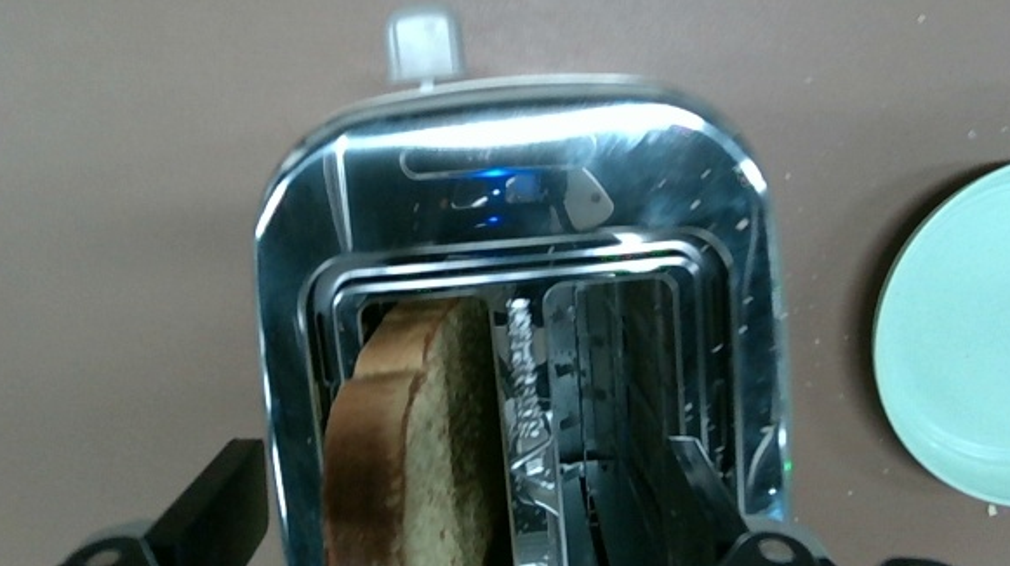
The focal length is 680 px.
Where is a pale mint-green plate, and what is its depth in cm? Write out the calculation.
Location: (969, 308)
Edge pixels: (967, 186), (967, 492)
Size in the image = 492 - 186 = 306 px
Physical size ≈ 17.4 cm
Distance from the camera = focal length × physical size / size in the image = 680 × 17.4 / 306 = 38.7 cm
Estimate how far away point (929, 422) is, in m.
0.381
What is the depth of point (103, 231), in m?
0.368
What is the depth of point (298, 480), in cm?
19.4
